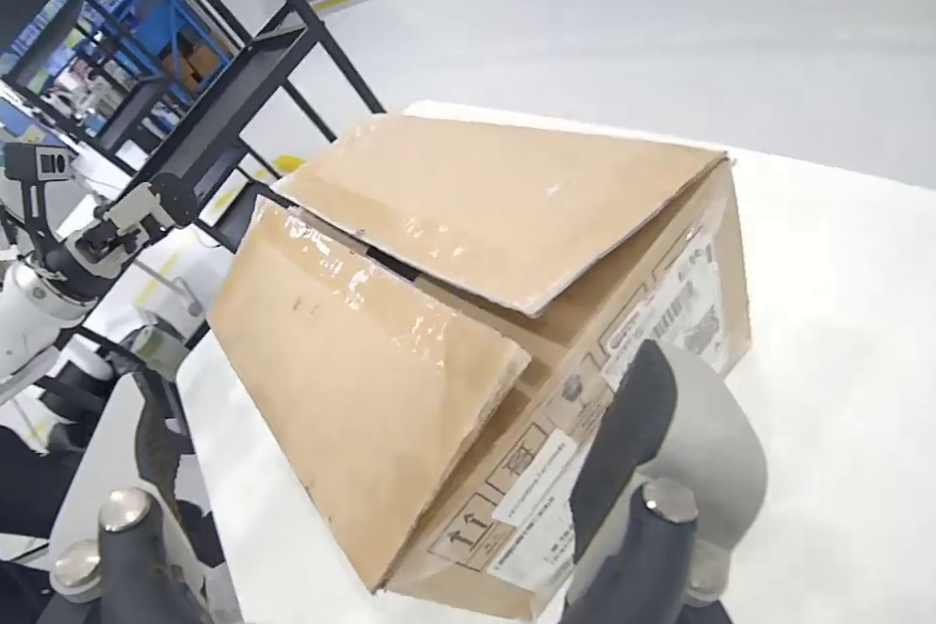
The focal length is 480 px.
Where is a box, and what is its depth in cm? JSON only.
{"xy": [431, 334], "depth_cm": 22.4}
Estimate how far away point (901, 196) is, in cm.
29.1
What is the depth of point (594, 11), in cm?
172.4
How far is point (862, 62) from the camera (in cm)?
100.4
